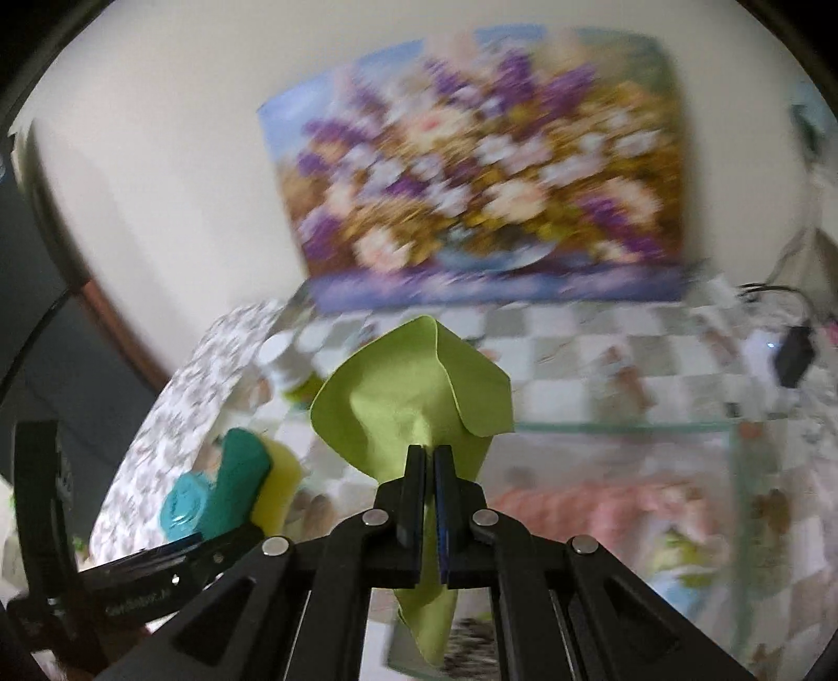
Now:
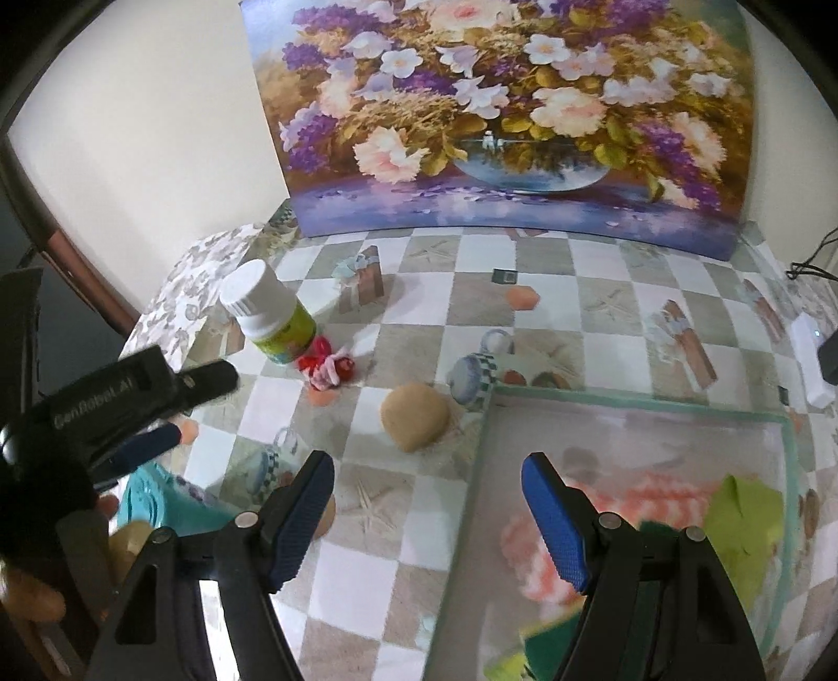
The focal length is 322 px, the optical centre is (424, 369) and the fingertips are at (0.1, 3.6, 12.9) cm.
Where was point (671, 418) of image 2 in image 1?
[606, 438]
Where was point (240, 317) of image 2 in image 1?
[270, 375]
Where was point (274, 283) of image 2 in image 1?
[297, 350]
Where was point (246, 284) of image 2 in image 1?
[275, 351]
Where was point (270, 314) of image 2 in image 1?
[293, 373]
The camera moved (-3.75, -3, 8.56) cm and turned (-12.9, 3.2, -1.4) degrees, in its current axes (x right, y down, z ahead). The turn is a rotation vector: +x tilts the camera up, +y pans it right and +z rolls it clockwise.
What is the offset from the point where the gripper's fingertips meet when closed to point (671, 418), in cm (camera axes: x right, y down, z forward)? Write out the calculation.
Same point in image 1: (606, 438)
Lens distortion: too large to triangulate
Depth by eye ≈ 19.1 cm
Right of the camera ≈ 18.9 cm
Down from the camera ≈ 3.7 cm
Offset = (right, down, depth) - fingertips = (18.9, 3.7, 19.1) - (0.1, 3.6, 12.9) = (18.8, 0.1, 6.2) cm
Is that point where the fingertips would close? no
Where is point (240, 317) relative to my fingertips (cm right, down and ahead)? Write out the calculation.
Same point in image 1: (270, 375)
Lens distortion: too large to triangulate
Depth by eye ≈ 23.1 cm
Right of the camera ≈ -15.2 cm
Down from the camera ≈ -4.3 cm
Offset = (right, down, depth) - fingertips = (-15.2, -4.3, 23.1) - (0.1, 3.6, 12.9) = (-15.3, -7.9, 10.2) cm
Is that point where the fingertips would close? no
